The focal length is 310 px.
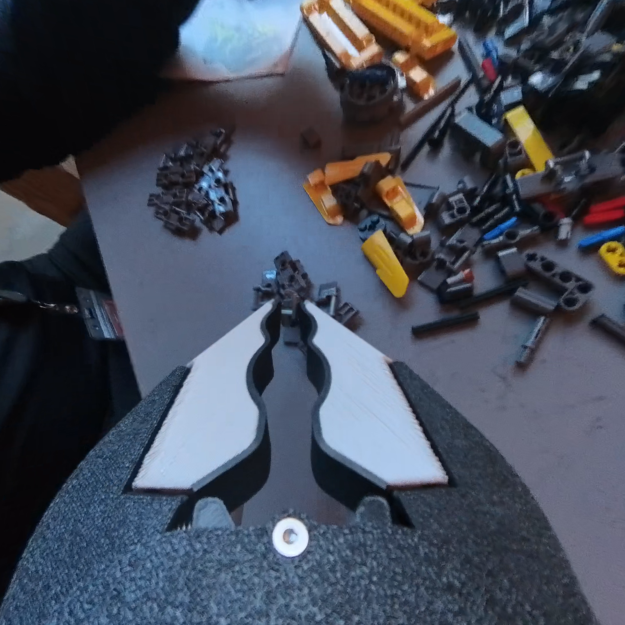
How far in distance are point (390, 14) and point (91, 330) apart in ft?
1.207

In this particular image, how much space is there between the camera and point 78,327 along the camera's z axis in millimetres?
311

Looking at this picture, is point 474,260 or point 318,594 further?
point 474,260

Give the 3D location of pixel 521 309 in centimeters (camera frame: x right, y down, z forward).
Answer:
(9.8, -0.1, 15.6)

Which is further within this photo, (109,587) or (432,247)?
(432,247)

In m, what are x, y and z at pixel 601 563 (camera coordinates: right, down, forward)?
(0.110, 0.096, 0.121)

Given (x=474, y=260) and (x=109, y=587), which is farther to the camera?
(x=474, y=260)

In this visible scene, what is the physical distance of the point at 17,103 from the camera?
0.258 m

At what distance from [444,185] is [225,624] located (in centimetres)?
20.3

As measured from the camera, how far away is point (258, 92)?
25.3 centimetres

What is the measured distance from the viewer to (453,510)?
0.059 metres

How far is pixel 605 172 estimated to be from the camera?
15.4 cm

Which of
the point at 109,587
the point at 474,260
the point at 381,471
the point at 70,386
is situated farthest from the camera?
the point at 70,386

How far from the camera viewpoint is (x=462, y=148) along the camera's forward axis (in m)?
0.188

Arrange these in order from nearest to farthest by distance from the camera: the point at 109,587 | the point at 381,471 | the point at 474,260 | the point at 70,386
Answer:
the point at 109,587 → the point at 381,471 → the point at 474,260 → the point at 70,386

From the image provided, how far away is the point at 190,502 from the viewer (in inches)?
2.25

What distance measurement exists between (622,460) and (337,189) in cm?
18.1

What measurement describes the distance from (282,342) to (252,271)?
54 mm

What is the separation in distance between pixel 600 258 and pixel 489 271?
0.142 feet

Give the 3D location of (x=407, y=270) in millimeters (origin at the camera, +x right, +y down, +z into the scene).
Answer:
(51, -22, 178)

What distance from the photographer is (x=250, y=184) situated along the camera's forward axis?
229 mm

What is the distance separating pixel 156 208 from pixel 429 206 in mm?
192

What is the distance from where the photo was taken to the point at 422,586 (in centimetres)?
4.4
